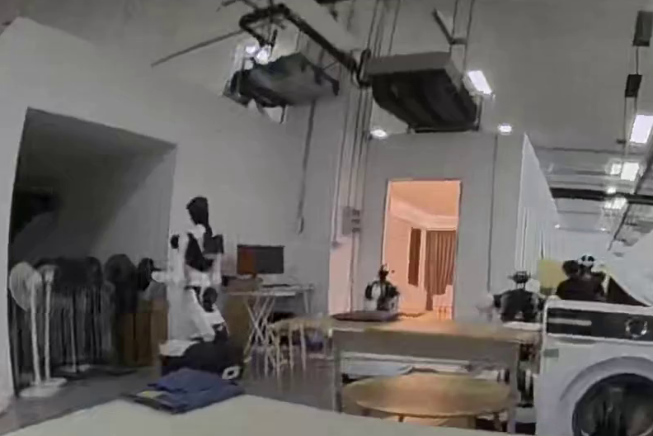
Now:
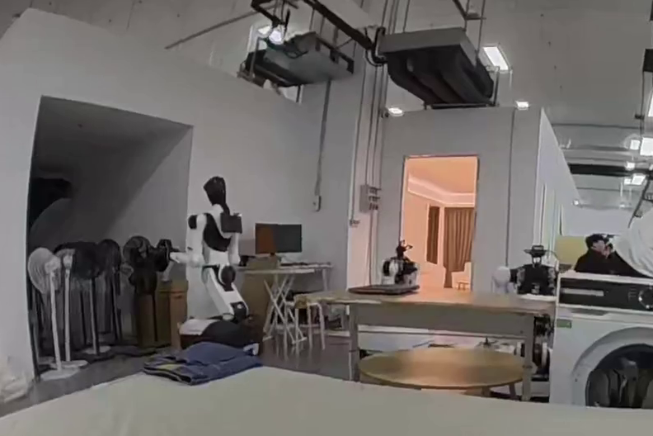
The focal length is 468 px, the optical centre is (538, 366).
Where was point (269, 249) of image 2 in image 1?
[250, 270]
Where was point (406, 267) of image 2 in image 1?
[388, 292]
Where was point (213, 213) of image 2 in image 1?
[195, 233]
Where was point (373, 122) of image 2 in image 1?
[357, 144]
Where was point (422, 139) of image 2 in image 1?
[405, 162]
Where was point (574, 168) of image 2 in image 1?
[555, 192]
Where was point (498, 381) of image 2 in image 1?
[483, 410]
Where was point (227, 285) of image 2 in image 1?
[209, 306]
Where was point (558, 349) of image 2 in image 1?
[545, 378]
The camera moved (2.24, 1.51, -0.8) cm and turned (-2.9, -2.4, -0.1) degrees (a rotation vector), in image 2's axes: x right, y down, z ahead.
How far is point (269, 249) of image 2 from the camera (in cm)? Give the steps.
Match in image 1: (250, 270)
Lens distortion: too large to triangulate
Depth by eye ≈ 474.0 cm
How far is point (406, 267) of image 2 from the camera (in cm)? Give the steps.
Match in image 1: (388, 292)
Lens distortion: small
Without the rotation = (388, 292) rotated by (2.9, 2.4, 0.1) degrees = (408, 268)
Shift in x = 408 - 406 = 2 px, too small to triangulate
Depth by eye ≈ 372.0 cm
